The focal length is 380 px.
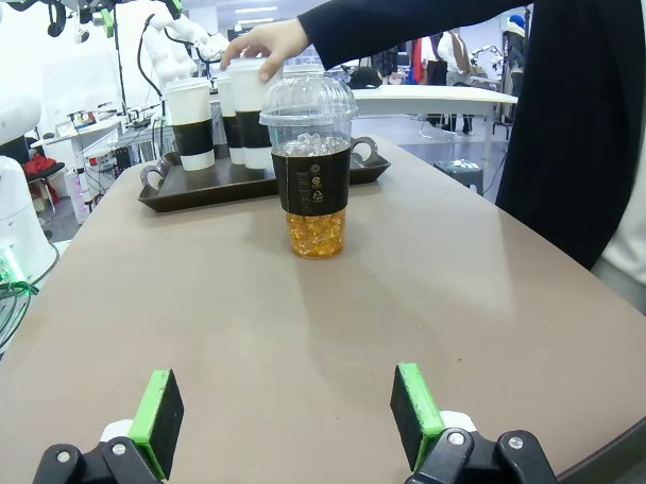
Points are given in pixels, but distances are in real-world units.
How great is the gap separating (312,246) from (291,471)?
232 millimetres

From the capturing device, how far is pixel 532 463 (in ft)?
0.24

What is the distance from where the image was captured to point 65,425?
20.3 cm

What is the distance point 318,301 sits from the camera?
32.7cm

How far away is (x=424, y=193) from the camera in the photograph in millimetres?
542

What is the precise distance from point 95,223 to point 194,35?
208.6 cm

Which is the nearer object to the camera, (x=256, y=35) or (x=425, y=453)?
(x=425, y=453)

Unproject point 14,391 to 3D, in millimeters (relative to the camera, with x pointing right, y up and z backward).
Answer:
(-254, -119, -224)

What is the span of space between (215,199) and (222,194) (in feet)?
0.04

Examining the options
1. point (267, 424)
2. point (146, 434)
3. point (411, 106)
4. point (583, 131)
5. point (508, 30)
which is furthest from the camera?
point (508, 30)

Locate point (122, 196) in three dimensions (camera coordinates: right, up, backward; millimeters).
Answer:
(-352, 82, -612)

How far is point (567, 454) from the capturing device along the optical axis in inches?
6.69

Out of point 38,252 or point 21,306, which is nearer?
point 21,306

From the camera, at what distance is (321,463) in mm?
190

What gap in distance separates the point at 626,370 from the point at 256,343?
0.29 metres

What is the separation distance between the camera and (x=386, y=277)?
35.6cm

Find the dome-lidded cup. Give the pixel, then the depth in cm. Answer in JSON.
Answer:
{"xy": [310, 168], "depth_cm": 33.5}

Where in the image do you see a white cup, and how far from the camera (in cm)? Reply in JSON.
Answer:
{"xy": [244, 92], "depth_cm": 53.3}

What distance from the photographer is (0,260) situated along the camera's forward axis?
0.57 metres
